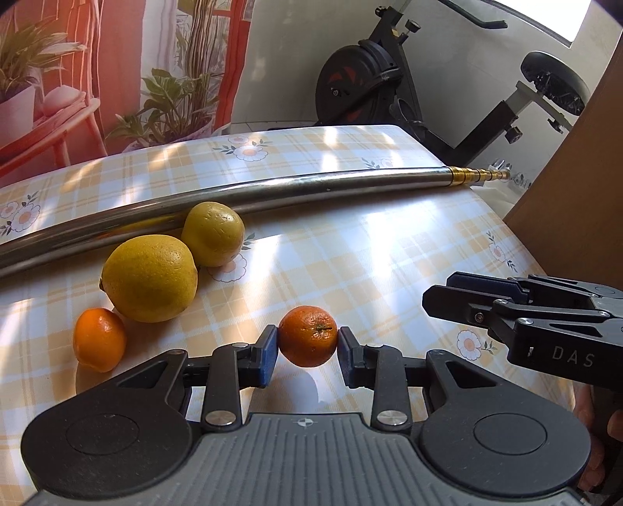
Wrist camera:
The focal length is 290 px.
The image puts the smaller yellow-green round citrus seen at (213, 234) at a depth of one hundred ninety millimetres.
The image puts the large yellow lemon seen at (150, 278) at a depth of one hundred forty-nine millimetres.
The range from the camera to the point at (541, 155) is seven hundred twenty-six millimetres.
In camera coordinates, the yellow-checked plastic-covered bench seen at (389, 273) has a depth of two hundred fifty-seven millimetres.
